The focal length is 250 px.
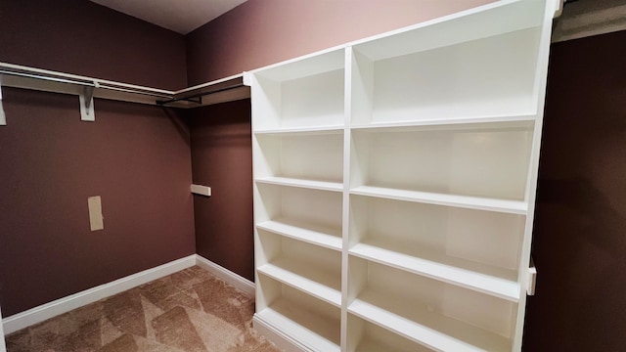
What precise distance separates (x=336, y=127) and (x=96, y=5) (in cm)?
245

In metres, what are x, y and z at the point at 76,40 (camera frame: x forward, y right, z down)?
(2.04, -1.96, -1.13)

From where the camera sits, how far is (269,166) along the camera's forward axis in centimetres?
191

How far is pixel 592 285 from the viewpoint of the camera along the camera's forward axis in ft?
3.56

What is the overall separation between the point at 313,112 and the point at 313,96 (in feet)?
0.38

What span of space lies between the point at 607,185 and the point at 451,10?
106 cm

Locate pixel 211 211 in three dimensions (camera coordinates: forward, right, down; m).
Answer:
(2.71, -1.12, 0.39)

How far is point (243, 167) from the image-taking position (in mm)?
2357

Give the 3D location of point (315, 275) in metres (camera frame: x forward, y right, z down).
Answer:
(1.77, 0.02, 0.72)

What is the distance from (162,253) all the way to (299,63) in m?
2.50

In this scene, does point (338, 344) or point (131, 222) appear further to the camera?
point (131, 222)

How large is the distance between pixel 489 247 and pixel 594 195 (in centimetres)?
46

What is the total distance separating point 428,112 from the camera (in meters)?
1.34

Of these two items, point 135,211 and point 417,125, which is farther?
point 135,211

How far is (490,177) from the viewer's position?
3.92ft

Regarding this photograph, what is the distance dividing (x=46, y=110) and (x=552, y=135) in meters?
3.31

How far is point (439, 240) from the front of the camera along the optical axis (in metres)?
1.36

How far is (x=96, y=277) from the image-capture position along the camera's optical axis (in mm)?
2256

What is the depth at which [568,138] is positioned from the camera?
3.55ft

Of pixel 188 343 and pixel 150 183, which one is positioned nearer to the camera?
pixel 188 343

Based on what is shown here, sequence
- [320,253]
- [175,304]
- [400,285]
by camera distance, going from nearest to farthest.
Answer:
[400,285]
[320,253]
[175,304]

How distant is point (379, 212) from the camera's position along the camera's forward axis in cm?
154

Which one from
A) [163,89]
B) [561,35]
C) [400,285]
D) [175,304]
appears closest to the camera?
[561,35]
